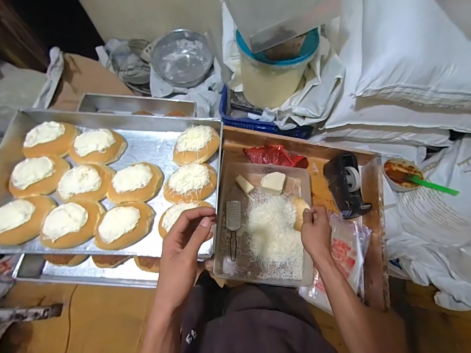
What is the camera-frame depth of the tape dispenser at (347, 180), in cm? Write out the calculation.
Opposite edges: (337, 154), (358, 216)
True size across the line of sight ≈ 21.7 cm
Size in the image = sqrt((358 - 337)^2 + (216 - 154)^2) = 65 px
Focal length ≈ 220 px
Distance = focal length * true size / size in the image = 220 * 21.7 / 65 = 73.4 cm
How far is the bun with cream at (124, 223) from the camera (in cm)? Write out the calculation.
Opposite edges: (94, 237), (154, 214)
True size across the line of sight ≈ 14.6 cm
Size in the image = sqrt((154 - 94)^2 + (237 - 214)^2) = 64 px
Distance = focal length * true size / size in the image = 220 * 14.6 / 64 = 50.2 cm
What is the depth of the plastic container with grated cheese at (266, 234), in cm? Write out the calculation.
Opposite edges: (263, 164), (263, 283)
True size across the line of sight ≈ 38.7 cm
Size in the image = 283 - 164 = 119 px
Distance = focal length * true size / size in the image = 220 * 38.7 / 119 = 71.5 cm
